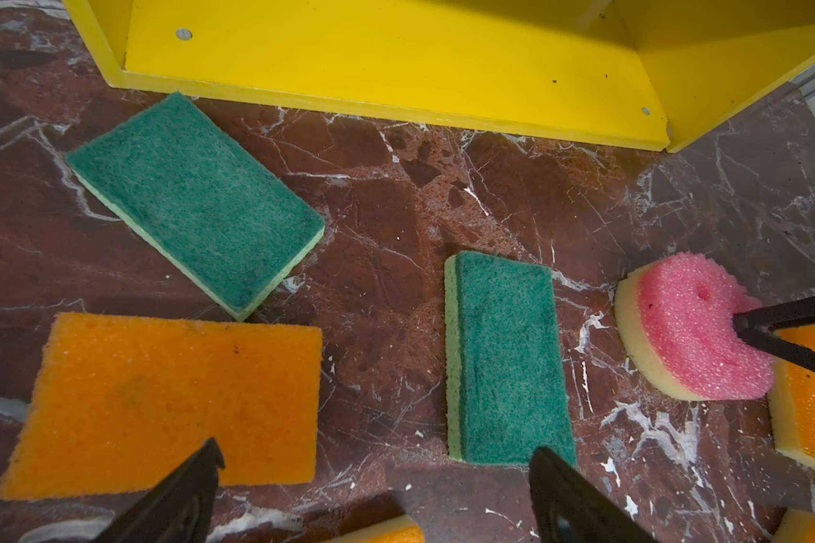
Can you estimate how wide the green-topped sponge at pixel [506, 355] actually is? Answer: Looks like 2.9 inches.
How far into the scene is the green-topped sponge at pixel [506, 355], counting from the camera? Answer: Its depth is about 7.6 inches.
